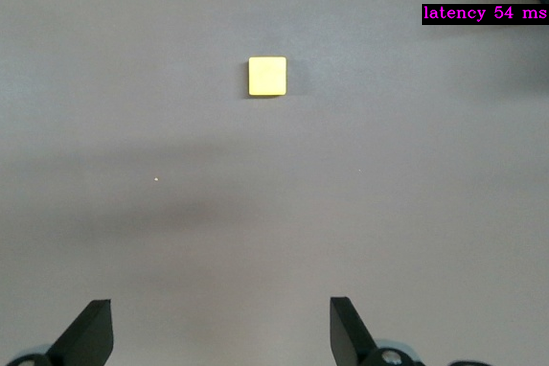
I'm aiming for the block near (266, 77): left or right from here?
right
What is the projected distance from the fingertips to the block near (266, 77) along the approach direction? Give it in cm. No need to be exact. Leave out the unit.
36
